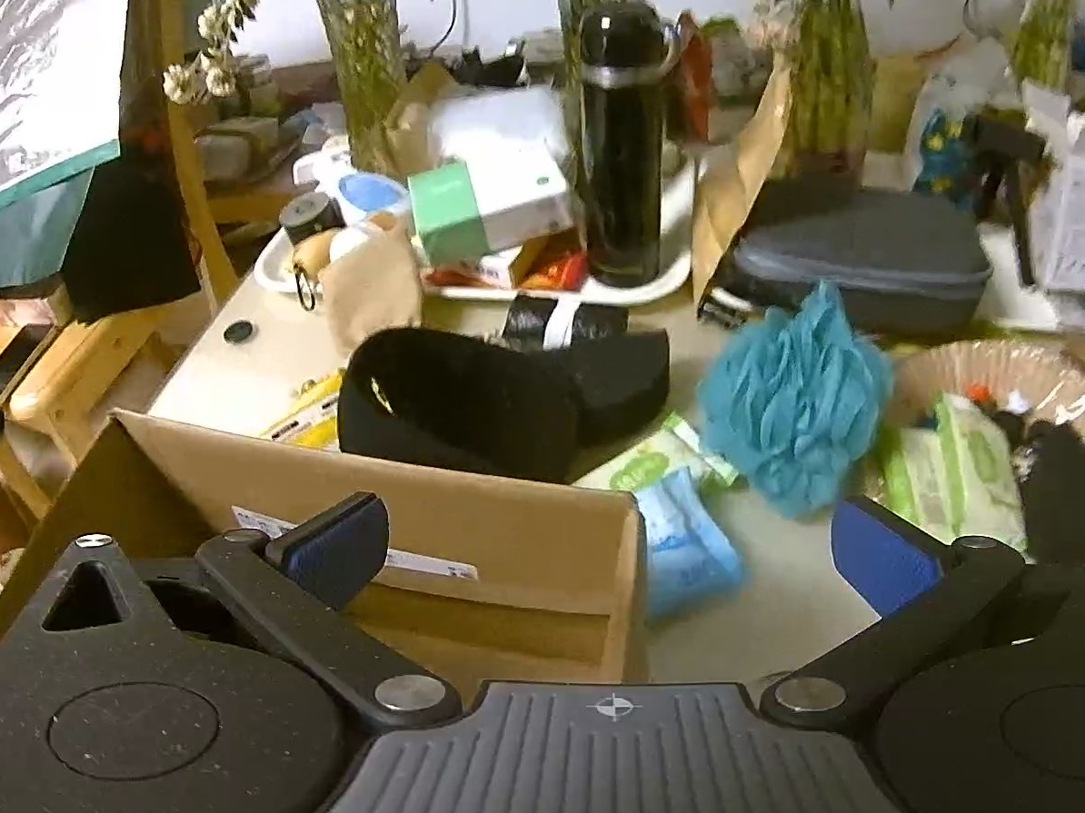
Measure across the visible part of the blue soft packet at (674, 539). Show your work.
Physical size ~ 7.4 cm
Endpoints: (653, 483), (698, 601)
Apparent size = sqrt((698 - 653)**2 + (601 - 483)**2) = 126 px
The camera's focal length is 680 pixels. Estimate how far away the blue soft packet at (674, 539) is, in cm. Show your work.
Distance from the camera = focal length * physical size / apparent size = 680 * 7.4 / 126 = 39.9 cm
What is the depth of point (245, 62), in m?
1.048
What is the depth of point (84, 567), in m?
0.067
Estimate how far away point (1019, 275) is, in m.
0.571
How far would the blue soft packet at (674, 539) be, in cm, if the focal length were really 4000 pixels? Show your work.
Distance from the camera = focal length * physical size / apparent size = 4000 * 7.4 / 126 = 234.9 cm
